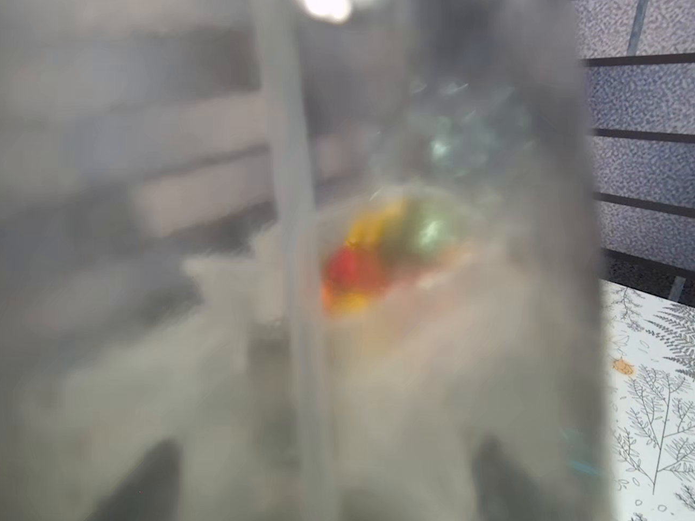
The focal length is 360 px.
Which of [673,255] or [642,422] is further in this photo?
[673,255]

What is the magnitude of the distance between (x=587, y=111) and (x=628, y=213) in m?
0.159

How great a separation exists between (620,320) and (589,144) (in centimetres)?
25.7

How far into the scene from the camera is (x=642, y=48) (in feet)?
1.650

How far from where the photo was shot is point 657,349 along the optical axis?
17.81 inches

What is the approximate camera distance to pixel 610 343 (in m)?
0.463

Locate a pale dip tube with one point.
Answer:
(290, 207)

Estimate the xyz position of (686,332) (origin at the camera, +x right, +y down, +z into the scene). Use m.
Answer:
(0.407, 0.080, 0.472)

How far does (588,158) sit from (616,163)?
0.116 feet

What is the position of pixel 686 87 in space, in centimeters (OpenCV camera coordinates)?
(43.0, -20.8, 49.0)

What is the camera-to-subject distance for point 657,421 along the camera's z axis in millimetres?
374

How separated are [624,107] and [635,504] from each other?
0.478 metres

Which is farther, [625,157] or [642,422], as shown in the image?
[625,157]

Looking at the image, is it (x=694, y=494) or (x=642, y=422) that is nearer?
(x=694, y=494)

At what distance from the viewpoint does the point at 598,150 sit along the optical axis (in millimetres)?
580

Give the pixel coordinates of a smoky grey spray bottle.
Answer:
(80, 207)

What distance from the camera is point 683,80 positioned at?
489mm

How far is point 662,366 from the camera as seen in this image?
43.0 cm

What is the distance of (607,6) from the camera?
0.512m
